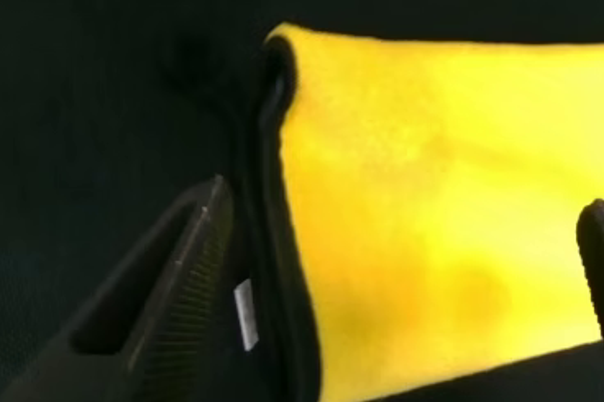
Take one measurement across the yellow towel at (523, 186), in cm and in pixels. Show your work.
Real size ≈ 13.5 cm
Edges: (496, 45), (556, 350)
Apparent size = √((556 − 496)² + (350 − 45)²) = 311 px
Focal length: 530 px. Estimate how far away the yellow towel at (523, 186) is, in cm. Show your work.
Depth = focal length × real size ÷ apparent size = 530 × 13.5 ÷ 311 = 23.0 cm
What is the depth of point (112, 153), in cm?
19.2
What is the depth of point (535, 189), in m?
0.23
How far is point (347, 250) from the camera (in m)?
0.20
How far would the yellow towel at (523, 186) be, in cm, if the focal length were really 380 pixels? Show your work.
Depth = focal length × real size ÷ apparent size = 380 × 13.5 ÷ 311 = 16.5 cm
